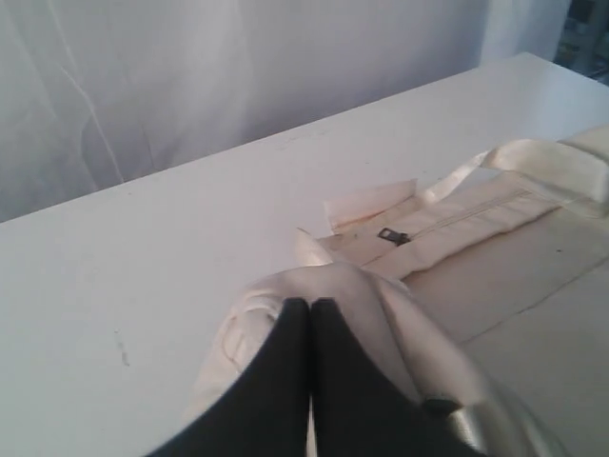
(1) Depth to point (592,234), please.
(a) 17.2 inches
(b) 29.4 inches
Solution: (a)
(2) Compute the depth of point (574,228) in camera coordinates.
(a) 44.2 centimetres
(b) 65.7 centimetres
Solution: (a)
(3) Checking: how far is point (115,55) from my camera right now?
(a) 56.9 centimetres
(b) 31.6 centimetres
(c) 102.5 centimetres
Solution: (a)
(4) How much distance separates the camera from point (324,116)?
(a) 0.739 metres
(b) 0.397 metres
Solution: (a)
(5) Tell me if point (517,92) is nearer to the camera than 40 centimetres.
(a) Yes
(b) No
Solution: (b)
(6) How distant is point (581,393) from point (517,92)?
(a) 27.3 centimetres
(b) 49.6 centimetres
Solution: (b)
